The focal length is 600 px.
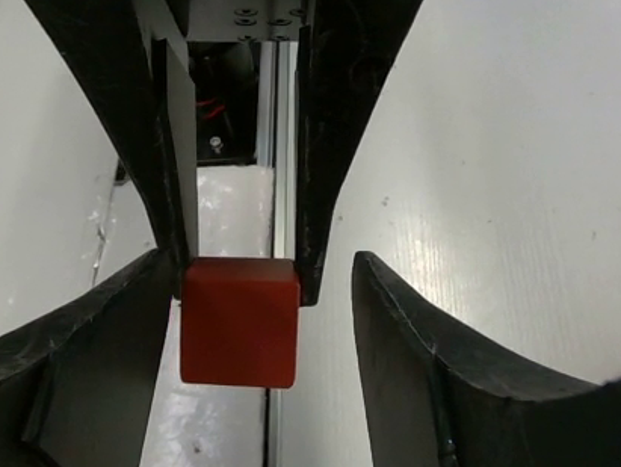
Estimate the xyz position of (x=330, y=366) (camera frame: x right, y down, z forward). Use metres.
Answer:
(0.014, 0.095, 0.436)

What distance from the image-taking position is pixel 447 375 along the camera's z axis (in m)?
0.075

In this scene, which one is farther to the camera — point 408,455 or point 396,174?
point 396,174

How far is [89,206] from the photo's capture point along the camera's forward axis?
0.529m

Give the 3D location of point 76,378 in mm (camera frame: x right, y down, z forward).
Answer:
(-34, 21, 85)

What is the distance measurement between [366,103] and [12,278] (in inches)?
18.25

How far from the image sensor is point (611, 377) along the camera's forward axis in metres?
0.413

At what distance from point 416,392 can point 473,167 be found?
1.463 feet

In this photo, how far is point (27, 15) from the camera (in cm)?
67.2

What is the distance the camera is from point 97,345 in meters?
0.094

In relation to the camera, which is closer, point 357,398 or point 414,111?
point 357,398

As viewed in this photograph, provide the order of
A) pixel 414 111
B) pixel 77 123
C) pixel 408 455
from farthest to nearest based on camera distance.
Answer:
1. pixel 77 123
2. pixel 414 111
3. pixel 408 455

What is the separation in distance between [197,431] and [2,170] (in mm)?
330

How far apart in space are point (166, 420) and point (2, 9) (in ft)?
1.813

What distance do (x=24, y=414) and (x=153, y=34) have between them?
7.9 cm

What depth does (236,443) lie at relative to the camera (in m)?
0.413

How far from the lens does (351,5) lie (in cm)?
10.9

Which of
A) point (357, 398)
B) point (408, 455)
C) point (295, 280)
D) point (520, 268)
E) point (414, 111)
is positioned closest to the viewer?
point (408, 455)

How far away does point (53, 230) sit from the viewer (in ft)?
1.711

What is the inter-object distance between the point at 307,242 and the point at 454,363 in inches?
3.19

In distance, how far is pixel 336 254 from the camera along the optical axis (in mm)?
479

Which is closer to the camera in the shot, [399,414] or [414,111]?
[399,414]

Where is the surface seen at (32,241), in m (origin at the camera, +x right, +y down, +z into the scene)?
(-0.248, 0.007, 0.518)
